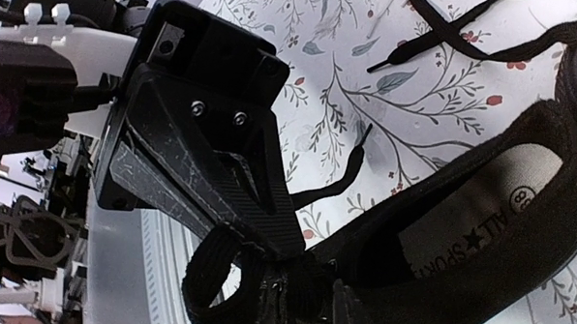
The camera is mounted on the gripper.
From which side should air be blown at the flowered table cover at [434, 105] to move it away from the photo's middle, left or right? Left
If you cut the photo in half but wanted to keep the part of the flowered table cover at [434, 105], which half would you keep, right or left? Right
